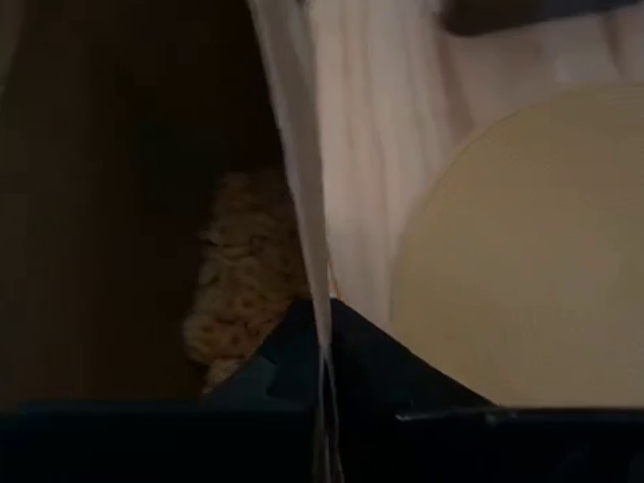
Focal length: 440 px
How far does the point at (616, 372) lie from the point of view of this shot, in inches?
Roughly 12.5in
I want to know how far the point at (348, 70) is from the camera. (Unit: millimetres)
Roughly 438mm
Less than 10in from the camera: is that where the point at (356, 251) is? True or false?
False
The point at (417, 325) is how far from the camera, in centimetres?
Roughly 35.0cm
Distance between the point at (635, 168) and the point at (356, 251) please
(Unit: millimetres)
Roughly 228mm
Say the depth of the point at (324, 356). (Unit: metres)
Roughly 0.083m
